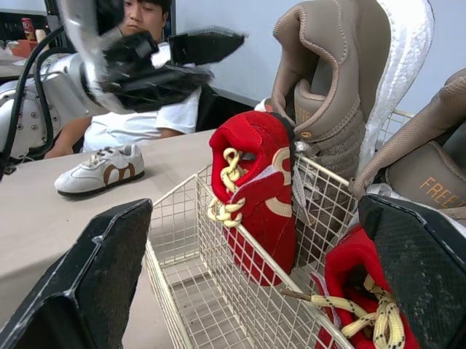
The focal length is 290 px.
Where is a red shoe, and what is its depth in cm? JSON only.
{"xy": [251, 188], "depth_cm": 21.2}
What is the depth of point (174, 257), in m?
0.367
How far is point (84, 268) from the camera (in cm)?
6.0
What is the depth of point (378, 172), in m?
0.178
